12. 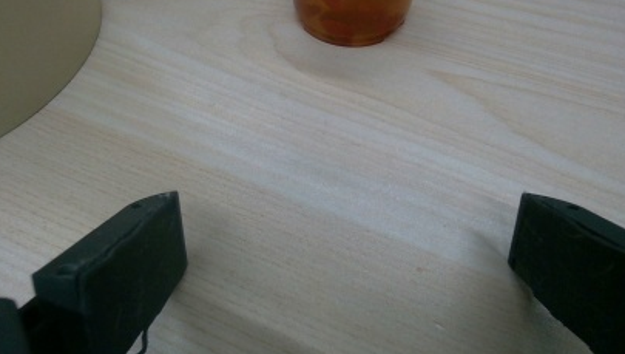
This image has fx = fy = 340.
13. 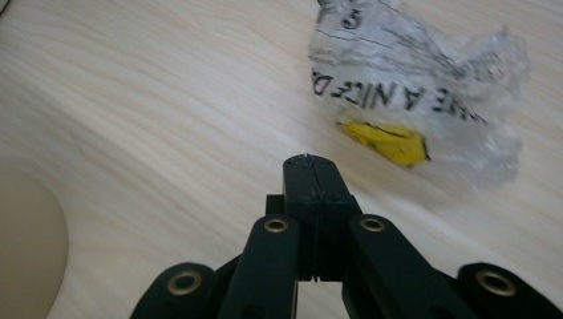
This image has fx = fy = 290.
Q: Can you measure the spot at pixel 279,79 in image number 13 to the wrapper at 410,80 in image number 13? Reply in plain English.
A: Somewhere around 10cm.
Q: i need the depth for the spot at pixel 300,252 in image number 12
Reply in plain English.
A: I'd estimate 10cm.
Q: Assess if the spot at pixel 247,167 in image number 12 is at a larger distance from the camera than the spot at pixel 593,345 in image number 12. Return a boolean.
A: True
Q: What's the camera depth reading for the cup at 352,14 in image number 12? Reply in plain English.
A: Roughly 12cm from the viewpoint.
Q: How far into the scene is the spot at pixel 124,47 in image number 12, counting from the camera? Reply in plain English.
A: Around 14cm.
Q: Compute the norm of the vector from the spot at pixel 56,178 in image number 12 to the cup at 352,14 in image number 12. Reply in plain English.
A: Roughly 12cm in a straight line.
